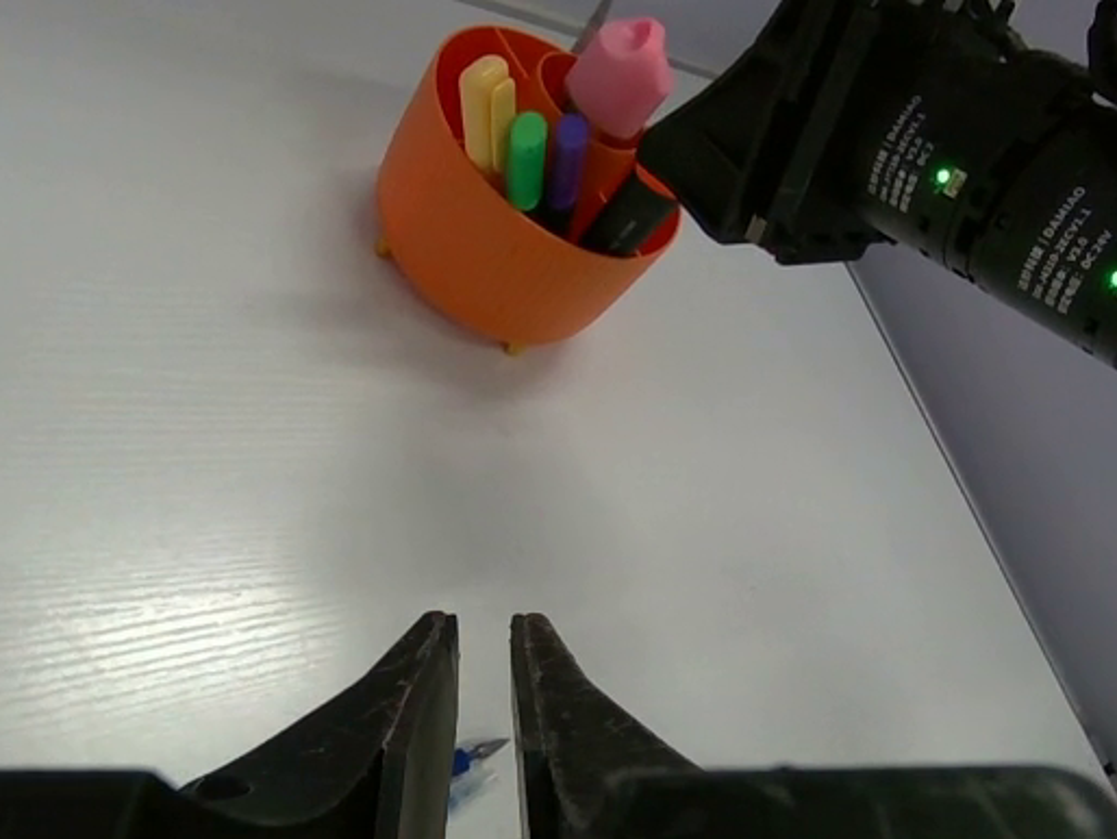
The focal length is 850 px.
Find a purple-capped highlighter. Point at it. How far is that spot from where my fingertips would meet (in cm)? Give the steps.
Where the fingertips would meet: pixel (480, 626), depth ≈ 14.9 cm
Purple-capped highlighter: pixel (574, 131), depth ≈ 36.8 cm
Forward = object depth - fingertip depth = 36.8 - 14.9 = 21.9 cm
Right of the fingertips ≈ 3.2 cm
Down from the fingertips ≈ -19.1 cm
Straight-line distance = sqrt(forward^2 + right^2 + down^2) = sqrt(21.9^2 + 3.2^2 + (-19.1)^2) = 29.2 cm
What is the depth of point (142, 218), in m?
0.39
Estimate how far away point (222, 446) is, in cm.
36.2
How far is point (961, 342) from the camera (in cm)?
72.9
